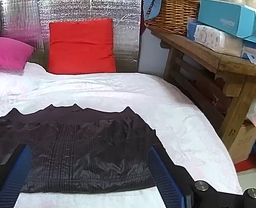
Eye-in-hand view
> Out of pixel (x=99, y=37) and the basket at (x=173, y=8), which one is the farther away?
Pixel (x=99, y=37)
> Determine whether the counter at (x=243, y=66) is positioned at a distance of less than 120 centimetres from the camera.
Yes
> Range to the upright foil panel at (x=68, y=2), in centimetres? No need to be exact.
110 centimetres
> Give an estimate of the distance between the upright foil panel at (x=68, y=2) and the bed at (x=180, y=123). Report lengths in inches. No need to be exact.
39 inches
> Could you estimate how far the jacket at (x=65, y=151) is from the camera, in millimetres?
433 millimetres
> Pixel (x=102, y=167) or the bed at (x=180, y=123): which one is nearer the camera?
Pixel (x=102, y=167)
